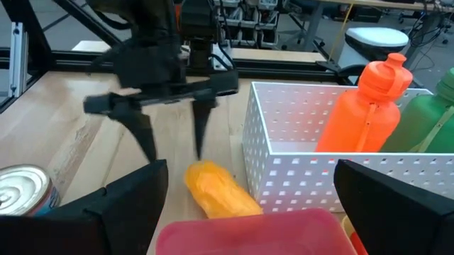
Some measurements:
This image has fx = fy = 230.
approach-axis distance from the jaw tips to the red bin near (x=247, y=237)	4.2 inches
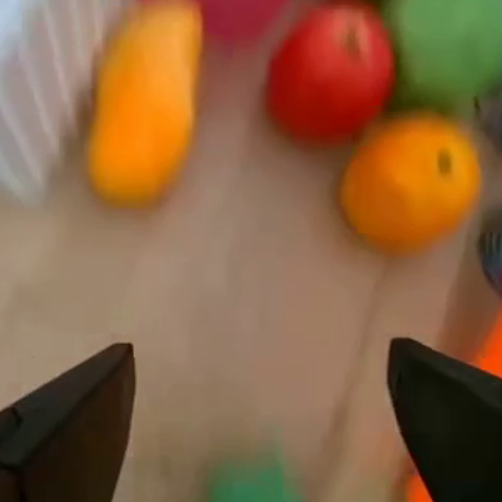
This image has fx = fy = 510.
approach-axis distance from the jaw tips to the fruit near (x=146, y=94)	6.7 inches
